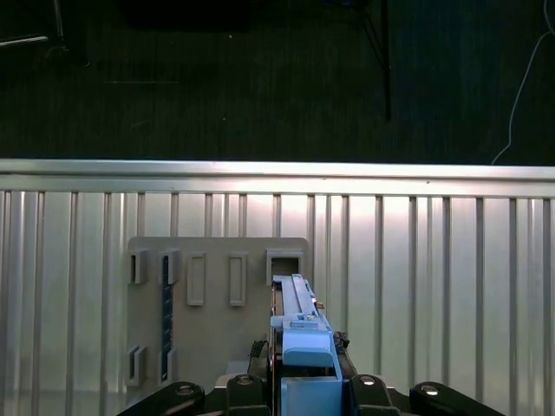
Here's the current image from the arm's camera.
Looking through the camera, the disk at x=299, y=324 is about 15 cm away.
Out of the point at x=434, y=22 and the point at x=492, y=371, closest to the camera is the point at x=492, y=371.
Looking through the camera, the holder at x=216, y=330 is about 39 cm away.
Of the point at x=406, y=202 and the point at x=225, y=65, the shallower in depth is the point at x=406, y=202.
Relative to the camera, the point at x=433, y=193 sits at a depth of 40 cm.
A straight line from the disk at x=299, y=324 to the holder at x=216, y=330 would be 26 cm long.
Relative to the camera, the point at x=507, y=119 sits at a depth of 121 cm.
From the viewpoint of this photo, the point at x=282, y=399 is 12 cm away.
